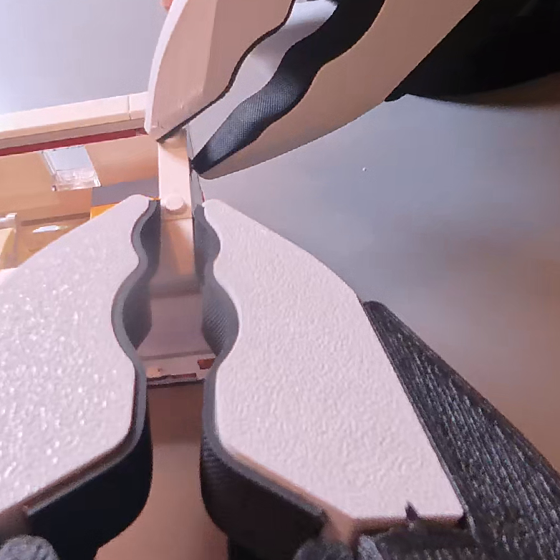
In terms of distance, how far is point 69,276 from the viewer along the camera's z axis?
0.313 ft

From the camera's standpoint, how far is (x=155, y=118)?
0.475ft

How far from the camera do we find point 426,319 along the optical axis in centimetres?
20.0

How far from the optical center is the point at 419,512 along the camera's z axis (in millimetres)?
70

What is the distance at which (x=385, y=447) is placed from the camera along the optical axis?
0.08 m

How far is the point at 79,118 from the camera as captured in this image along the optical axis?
15.7cm

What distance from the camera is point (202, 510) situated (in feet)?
0.55
